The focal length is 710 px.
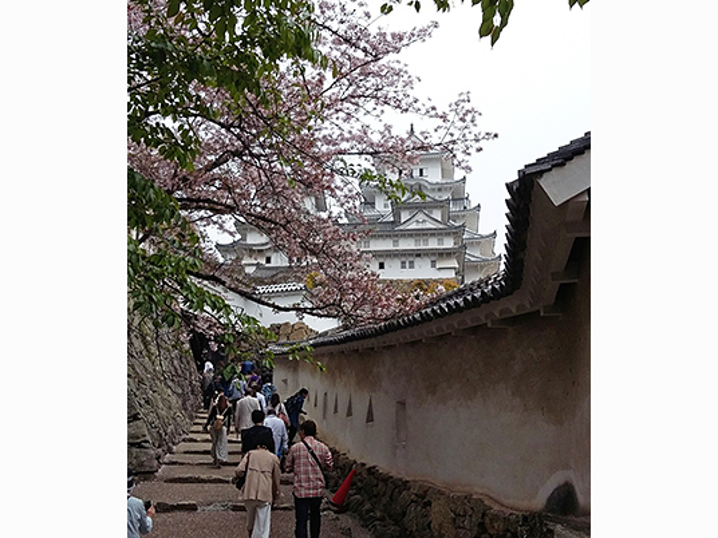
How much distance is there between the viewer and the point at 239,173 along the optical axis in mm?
9590

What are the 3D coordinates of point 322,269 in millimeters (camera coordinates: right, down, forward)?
(-514, 11, 9883)

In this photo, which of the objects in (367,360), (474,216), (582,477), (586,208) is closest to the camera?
(586,208)

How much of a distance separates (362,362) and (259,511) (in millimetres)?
4877

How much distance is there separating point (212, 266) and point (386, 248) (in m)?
26.2

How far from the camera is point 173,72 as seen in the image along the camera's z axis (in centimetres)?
501

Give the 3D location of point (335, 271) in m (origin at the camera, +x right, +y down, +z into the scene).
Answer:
(-0.32, 0.03, 9.82)

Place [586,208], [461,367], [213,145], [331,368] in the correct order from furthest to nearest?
[331,368] > [213,145] > [461,367] > [586,208]

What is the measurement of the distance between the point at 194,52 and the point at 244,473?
4.71 m

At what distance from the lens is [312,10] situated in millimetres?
5670

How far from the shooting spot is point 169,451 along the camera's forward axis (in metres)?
15.4

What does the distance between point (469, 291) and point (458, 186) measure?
33691mm

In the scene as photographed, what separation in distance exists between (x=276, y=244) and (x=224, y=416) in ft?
18.9

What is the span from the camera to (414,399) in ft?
30.2

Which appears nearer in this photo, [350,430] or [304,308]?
[304,308]

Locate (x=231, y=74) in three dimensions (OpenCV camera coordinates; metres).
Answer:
(-0.93, -1.42, 5.21)

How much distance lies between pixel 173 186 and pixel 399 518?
16.9ft

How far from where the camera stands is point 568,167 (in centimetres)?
356

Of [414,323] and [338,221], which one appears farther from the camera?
[338,221]

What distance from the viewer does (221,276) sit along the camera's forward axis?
10209 millimetres

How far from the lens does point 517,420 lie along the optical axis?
6.05m

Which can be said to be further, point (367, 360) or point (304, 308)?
point (367, 360)

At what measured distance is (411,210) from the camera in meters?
36.6
